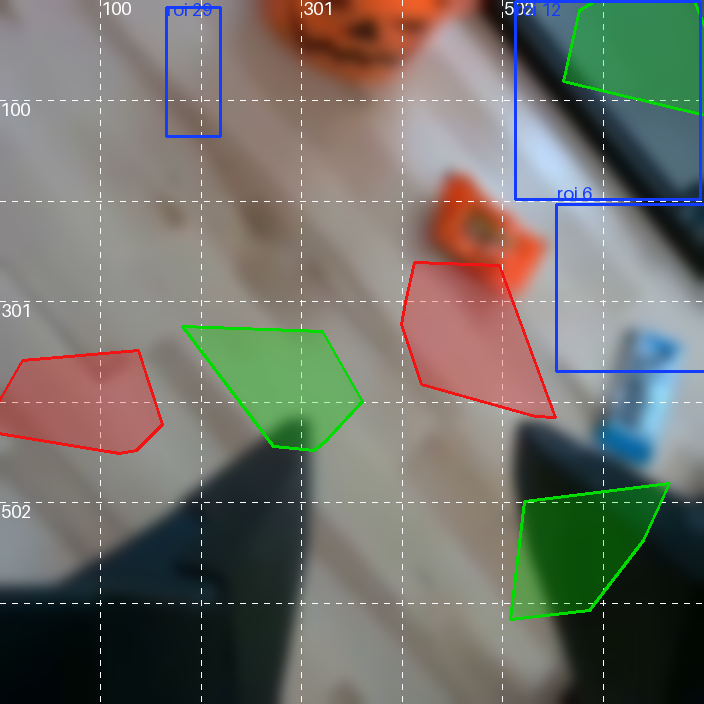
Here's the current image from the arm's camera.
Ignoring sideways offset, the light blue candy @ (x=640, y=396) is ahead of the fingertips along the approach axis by 0.259 metres.
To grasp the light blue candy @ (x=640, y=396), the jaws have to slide right.
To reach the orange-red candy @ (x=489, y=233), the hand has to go right.
